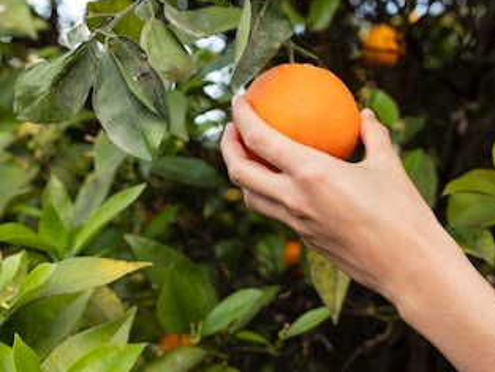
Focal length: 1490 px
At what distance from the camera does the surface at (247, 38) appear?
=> In camera coordinates, the surface at (247, 38) has a depth of 0.895m.
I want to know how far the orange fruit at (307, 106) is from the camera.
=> From the viewpoint of this photo, the orange fruit at (307, 106) is 0.898m away.
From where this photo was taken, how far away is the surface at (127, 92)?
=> In this image, the depth of the surface at (127, 92) is roughly 0.902m.
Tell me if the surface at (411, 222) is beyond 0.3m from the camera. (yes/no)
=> yes
